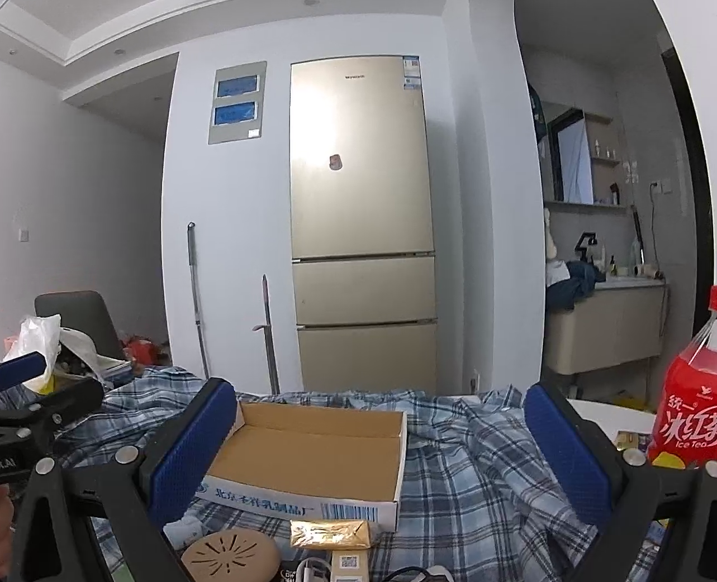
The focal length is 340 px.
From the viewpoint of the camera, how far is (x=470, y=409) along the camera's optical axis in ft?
1.312

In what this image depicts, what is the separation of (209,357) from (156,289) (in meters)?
2.007

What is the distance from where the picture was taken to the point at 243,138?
1.690 m

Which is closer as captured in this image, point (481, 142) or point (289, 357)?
point (481, 142)

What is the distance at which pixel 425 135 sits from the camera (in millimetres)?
1173

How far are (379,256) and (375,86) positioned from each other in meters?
0.665

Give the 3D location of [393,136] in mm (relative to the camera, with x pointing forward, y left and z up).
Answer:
(1178, -126, 574)

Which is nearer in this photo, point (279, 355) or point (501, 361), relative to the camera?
point (501, 361)

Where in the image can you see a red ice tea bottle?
[706, 390]

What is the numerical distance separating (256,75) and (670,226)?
254.8 cm

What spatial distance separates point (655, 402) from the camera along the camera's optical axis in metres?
1.432

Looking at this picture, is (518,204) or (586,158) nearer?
(518,204)

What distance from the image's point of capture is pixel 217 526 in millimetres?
246

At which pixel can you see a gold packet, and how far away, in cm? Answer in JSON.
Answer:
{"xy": [330, 534], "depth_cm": 17.9}

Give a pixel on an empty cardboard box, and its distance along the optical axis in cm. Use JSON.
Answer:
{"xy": [318, 457], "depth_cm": 37.8}

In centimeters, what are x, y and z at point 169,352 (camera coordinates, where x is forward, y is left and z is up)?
(312.2, 195.0, -63.5)

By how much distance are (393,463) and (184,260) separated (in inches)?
70.26

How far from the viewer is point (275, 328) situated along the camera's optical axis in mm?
1782

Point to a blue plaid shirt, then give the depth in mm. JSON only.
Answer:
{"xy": [491, 468], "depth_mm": 296}

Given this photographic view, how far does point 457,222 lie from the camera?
67.34 inches

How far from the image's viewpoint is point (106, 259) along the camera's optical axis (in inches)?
100.42
